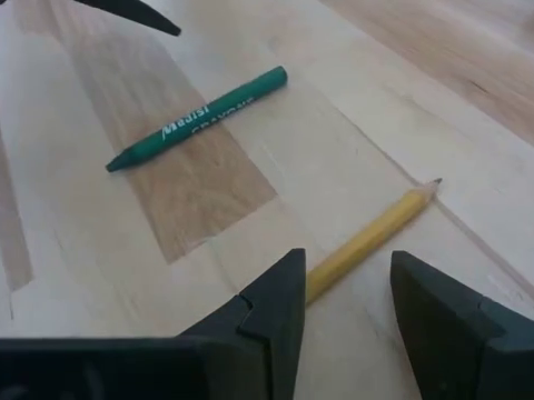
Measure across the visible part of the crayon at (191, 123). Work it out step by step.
Actual size ≈ 8.8 cm
Edges: (108, 169), (286, 72)
Size in pixels = √((286 − 108)² + (169 − 72)²) = 203 px
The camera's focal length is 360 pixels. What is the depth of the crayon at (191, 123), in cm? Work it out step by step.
Depth = focal length × actual size ÷ size in pixels = 360 × 8.8 ÷ 203 = 15.6 cm
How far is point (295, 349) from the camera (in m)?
0.09
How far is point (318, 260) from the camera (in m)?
0.12
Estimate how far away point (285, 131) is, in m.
0.15
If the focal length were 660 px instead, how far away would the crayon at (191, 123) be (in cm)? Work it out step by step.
Depth = focal length × actual size ÷ size in pixels = 660 × 8.8 ÷ 203 = 28.6 cm
